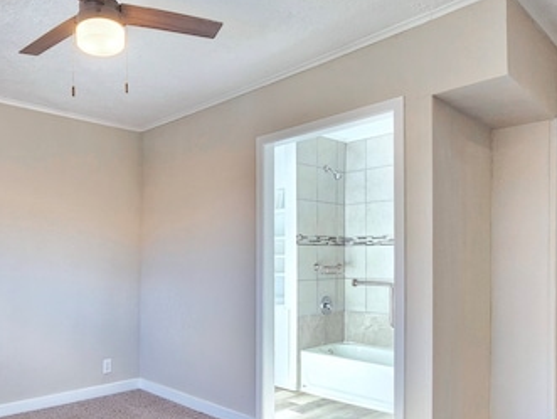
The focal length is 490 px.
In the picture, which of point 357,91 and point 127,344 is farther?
point 127,344

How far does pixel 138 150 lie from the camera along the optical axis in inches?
184

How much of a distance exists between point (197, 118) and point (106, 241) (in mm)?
1350

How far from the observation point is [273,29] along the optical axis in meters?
2.92

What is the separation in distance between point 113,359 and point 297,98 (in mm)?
2730

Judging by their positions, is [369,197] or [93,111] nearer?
[93,111]

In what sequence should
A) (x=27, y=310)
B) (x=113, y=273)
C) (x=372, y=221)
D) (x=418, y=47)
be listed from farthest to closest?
1. (x=372, y=221)
2. (x=113, y=273)
3. (x=27, y=310)
4. (x=418, y=47)

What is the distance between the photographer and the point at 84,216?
13.6 feet

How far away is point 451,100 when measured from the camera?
2.97 metres

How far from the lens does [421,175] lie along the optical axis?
285 centimetres

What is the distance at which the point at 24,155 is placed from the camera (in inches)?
150

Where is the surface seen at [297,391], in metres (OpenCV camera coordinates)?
(0.17, 1.77, 4.62)

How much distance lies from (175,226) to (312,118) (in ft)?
5.17

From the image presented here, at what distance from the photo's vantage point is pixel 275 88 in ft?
11.9

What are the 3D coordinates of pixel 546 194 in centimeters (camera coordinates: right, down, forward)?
(158, -5, 334)

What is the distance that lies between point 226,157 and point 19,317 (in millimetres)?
2100

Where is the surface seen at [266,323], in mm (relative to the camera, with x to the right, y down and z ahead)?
(-97, 840, 3512)

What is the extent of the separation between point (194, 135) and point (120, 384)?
234cm

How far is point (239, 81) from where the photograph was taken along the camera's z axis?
145 inches

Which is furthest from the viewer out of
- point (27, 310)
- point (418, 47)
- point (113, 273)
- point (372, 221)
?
point (372, 221)

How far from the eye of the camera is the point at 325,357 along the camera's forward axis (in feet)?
14.8

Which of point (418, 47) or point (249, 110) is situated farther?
point (249, 110)

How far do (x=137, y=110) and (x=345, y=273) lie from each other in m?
2.81
